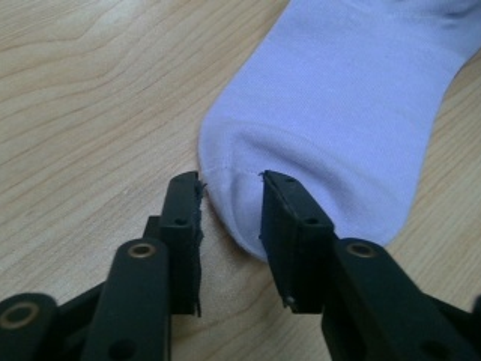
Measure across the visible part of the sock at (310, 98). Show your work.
True size ≈ 8.2 cm
Opposite edges: (242, 68), (425, 149)
Size in pixels = √((425 − 242)² + (149 − 68)²) = 200 px
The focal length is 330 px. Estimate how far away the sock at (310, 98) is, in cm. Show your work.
Distance from the camera = focal length × true size / size in pixels = 330 × 8.2 / 200 = 13.5 cm
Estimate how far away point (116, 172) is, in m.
0.118
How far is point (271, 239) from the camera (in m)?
0.086
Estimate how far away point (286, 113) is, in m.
0.130
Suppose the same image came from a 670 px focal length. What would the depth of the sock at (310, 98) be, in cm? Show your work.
Distance from the camera = focal length × true size / size in pixels = 670 × 8.2 / 200 = 27.5 cm
